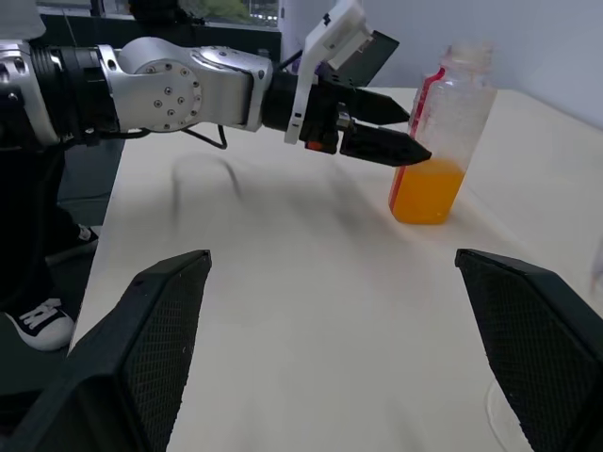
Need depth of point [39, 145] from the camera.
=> ~27.1 centimeters
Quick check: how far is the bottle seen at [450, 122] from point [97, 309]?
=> ~29.6 centimeters
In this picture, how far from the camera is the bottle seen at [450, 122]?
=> ~29.2 centimeters
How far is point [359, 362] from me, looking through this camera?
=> ~23.2 centimeters
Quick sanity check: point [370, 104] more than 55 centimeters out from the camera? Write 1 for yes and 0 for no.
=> 0
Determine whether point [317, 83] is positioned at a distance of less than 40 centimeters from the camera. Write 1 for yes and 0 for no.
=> 1
